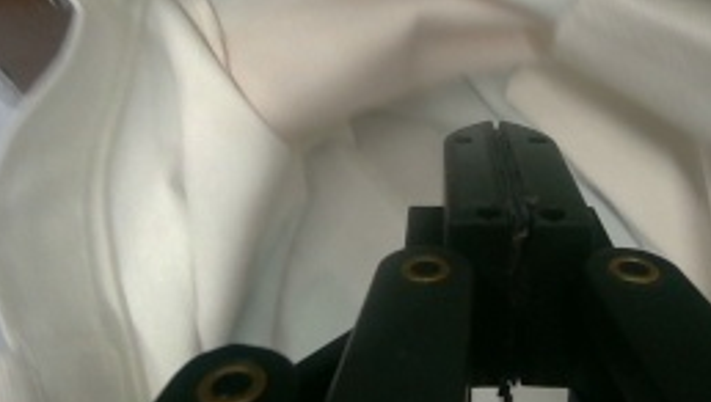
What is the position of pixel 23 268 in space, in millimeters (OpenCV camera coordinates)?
(-72, 14, 143)

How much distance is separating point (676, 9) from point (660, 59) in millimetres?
15

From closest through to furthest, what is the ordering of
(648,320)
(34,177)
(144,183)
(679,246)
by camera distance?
(648,320), (34,177), (144,183), (679,246)

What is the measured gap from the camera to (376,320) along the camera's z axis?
6.5cm

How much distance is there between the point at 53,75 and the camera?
15.0 centimetres

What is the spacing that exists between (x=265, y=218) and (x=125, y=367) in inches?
1.90

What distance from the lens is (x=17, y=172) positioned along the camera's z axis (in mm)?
145

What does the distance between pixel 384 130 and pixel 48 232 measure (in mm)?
123

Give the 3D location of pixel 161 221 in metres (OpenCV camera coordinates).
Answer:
(-0.052, 0.005, 0.171)

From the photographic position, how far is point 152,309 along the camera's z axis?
0.164m

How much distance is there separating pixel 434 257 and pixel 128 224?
0.387ft

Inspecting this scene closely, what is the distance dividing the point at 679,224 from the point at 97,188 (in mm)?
189

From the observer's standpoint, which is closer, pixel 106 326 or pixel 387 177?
pixel 106 326

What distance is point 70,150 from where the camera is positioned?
6.20 inches

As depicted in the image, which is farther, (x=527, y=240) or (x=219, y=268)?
(x=219, y=268)

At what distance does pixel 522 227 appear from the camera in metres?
0.078

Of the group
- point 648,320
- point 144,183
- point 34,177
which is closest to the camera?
point 648,320

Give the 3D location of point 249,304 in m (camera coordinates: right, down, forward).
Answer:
(-0.032, 0.032, 0.197)

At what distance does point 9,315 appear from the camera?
0.444 ft

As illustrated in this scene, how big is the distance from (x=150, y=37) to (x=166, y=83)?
0.014 meters

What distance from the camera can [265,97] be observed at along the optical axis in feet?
0.547

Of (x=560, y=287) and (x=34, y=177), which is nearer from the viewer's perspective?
(x=560, y=287)

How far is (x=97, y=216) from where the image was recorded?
165mm
